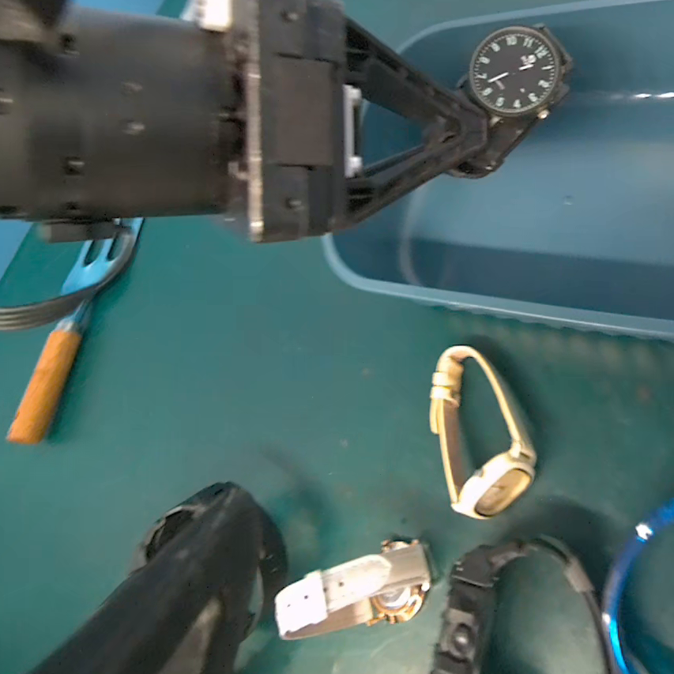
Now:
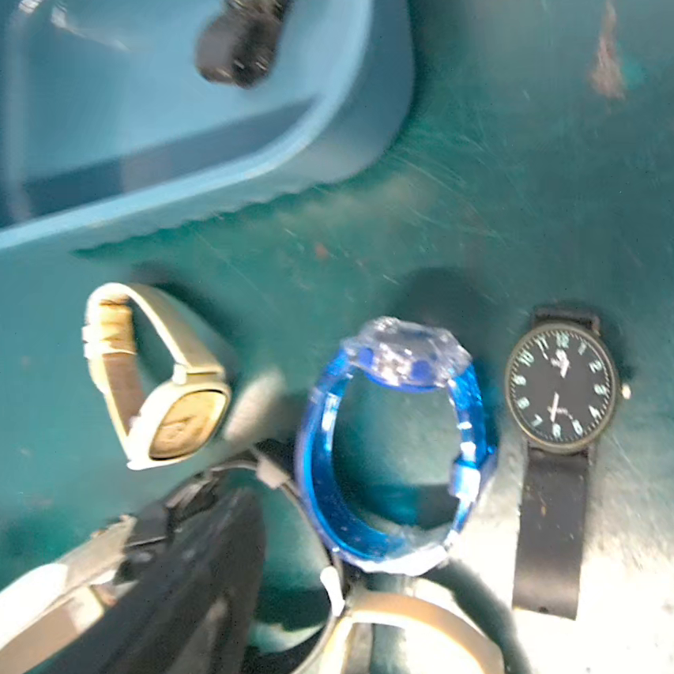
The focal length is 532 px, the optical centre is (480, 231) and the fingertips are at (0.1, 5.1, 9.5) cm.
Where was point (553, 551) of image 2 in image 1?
out of view
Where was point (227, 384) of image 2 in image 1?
[533, 471]
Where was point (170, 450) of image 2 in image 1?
[484, 508]
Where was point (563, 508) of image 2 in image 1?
out of view
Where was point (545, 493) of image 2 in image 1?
out of view
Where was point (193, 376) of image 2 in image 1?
[521, 455]
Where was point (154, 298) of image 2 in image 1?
[495, 373]
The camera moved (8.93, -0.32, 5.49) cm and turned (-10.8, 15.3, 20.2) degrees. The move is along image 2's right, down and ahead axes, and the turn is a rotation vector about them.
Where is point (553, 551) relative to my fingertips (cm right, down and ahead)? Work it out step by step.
Same point in image 1: out of view, so can't triangulate
Estimated depth: about 18.2 cm
Right of the camera: about 2.5 cm
Down from the camera: about 10.2 cm
Offset = (right, down, depth) - fingertips = (2.5, 10.2, 18.2) - (0.1, 5.1, 9.5) = (2.4, 5.1, 8.7) cm
Would the fingertips close on that exact spot? no
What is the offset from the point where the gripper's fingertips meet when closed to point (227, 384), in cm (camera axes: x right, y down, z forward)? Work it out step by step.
Same point in image 1: (533, 471)
Lens distortion: small
With the camera's turn undone = (533, 471) rotated by (10.8, -15.3, -20.2) degrees = (451, 352)
Parallax in x = 451 - 227 = 224 px
Pixels from centre = 451 - 480 = -29 px
Depth = (focal length * move right - pixels from centre * move ahead) / parallax = (532 * 8.93 - (-29) * 5.49) / 224 = (4750.76 - (-159.21)) / 224 = 4909.97 / 224 = 21.9 cm
Right of the camera: about -10.4 cm
Down from the camera: about 5.9 cm
Offset = (right, down, depth) - fingertips = (-10.4, 5.9, 21.9) - (0.1, 5.1, 9.5) = (-10.5, 0.8, 12.4) cm
Would the fingertips close on that exact spot? no
